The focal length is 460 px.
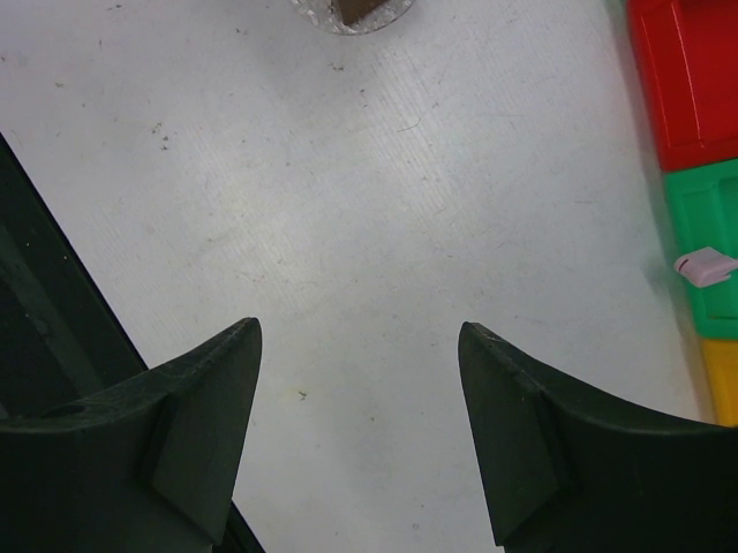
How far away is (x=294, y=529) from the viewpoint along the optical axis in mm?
393

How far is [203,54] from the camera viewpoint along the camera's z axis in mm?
353

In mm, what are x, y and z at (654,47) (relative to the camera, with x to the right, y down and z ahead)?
(189, -149, 295)

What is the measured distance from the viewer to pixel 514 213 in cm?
34.8

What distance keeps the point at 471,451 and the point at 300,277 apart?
0.657ft

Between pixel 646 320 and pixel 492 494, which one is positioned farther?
pixel 646 320

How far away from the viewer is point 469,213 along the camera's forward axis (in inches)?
13.81

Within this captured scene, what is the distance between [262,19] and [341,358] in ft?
0.897

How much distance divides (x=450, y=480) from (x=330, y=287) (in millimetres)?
190

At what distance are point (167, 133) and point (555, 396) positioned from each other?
36.6 centimetres

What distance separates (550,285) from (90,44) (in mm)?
412

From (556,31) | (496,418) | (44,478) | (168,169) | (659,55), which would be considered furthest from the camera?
(168,169)

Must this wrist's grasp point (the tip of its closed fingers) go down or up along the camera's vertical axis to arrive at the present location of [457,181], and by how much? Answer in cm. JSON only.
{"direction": "up", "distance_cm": 9.1}

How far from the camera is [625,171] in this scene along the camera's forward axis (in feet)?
1.108

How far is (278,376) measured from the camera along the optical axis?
37.8 cm

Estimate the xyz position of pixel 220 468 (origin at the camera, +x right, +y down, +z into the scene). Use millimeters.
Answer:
(-36, 47, 111)

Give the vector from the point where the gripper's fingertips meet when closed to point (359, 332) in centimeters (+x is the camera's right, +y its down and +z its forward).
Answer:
(-0.3, 2.8, 21.9)

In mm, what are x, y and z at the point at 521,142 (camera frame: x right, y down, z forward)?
(117, -100, 341)

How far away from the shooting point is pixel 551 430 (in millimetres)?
77

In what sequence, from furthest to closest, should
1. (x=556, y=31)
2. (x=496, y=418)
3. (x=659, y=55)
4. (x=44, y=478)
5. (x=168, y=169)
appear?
1. (x=168, y=169)
2. (x=556, y=31)
3. (x=659, y=55)
4. (x=496, y=418)
5. (x=44, y=478)

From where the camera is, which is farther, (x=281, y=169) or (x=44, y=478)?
(x=281, y=169)

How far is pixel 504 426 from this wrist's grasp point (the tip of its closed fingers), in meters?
0.060

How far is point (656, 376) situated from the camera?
353 mm

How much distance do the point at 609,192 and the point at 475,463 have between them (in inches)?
9.44

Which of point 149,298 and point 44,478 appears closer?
point 44,478

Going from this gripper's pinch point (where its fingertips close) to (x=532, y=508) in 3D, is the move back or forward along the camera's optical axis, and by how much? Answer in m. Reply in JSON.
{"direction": "back", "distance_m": 0.063}

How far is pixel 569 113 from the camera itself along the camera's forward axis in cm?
33.6
